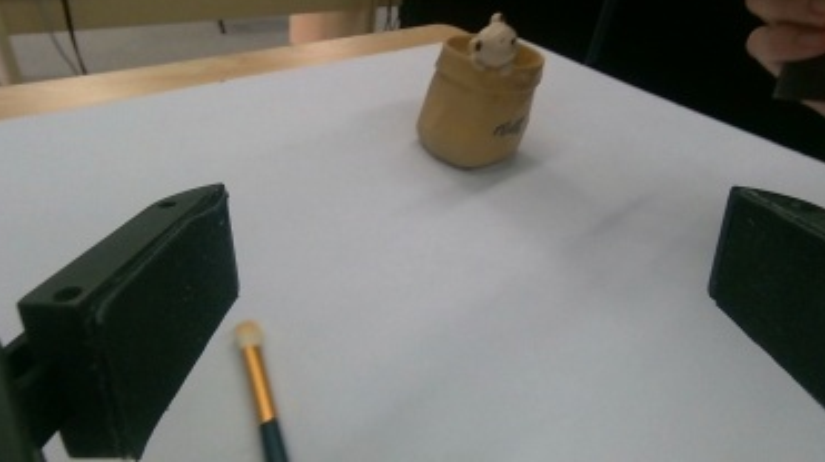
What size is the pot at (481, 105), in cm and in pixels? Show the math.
Physical span: about 10.2 cm
Edges: (457, 167), (504, 21)
Span in pixels = sqrt((504 - 457)^2 + (167 - 21)^2) = 153 px
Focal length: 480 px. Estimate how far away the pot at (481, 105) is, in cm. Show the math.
Distance from the camera = focal length * physical span / span in pixels = 480 * 10.2 / 153 = 32.0 cm
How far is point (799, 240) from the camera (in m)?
0.075
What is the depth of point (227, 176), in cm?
29.7
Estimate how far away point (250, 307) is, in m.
0.219
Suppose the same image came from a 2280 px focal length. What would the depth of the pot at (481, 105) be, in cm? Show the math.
Distance from the camera = focal length * physical span / span in pixels = 2280 * 10.2 / 153 = 152.0 cm
